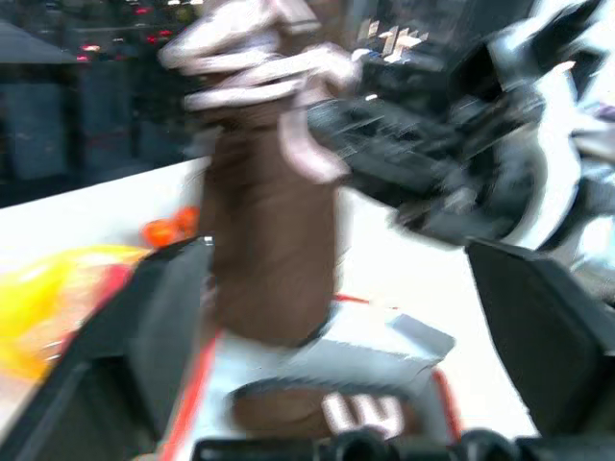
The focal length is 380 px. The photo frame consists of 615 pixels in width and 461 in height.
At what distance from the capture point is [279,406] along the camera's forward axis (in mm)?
293

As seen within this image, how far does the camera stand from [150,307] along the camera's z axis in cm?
6.8

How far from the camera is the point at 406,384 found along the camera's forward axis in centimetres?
32.6

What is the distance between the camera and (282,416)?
0.949 feet

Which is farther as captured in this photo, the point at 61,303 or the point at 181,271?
the point at 61,303

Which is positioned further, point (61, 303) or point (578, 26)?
point (61, 303)

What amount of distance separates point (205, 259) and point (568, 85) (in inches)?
6.88

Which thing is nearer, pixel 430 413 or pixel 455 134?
pixel 455 134

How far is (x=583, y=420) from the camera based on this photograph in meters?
0.064

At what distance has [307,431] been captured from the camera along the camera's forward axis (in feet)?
0.933

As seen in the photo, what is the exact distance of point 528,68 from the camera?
0.170 meters

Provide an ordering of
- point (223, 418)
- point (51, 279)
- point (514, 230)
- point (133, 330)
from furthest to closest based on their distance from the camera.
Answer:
1. point (51, 279)
2. point (223, 418)
3. point (514, 230)
4. point (133, 330)

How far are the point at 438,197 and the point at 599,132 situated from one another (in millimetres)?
80

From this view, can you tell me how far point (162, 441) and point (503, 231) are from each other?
0.144 metres

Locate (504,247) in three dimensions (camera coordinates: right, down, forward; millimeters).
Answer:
(49, 4, 92)

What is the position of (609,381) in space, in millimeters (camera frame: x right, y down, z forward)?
(49, 24, 60)

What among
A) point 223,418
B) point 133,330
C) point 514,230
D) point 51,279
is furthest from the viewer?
point 51,279

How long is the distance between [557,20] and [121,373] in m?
0.213

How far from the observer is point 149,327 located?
0.066 meters

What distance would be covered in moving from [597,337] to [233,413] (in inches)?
11.45

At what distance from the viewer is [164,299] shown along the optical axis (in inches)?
2.86

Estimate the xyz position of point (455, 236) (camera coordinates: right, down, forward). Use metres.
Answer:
(0.061, 0.002, 0.156)

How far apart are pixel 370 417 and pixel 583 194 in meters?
0.231
